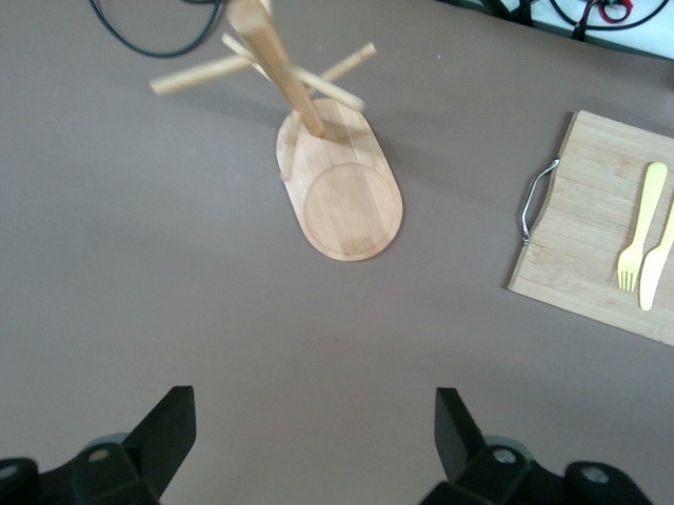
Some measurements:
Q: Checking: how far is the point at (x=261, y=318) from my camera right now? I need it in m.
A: I'd say 0.566 m.
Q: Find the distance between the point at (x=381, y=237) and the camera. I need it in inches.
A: I'd estimate 21.1 in.
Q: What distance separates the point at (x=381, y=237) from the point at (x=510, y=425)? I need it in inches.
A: Around 12.1 in.
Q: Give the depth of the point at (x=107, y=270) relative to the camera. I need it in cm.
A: Close to 58.2 cm.
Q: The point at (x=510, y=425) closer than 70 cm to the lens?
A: yes
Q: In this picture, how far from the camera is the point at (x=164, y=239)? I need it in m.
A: 0.572 m or so.
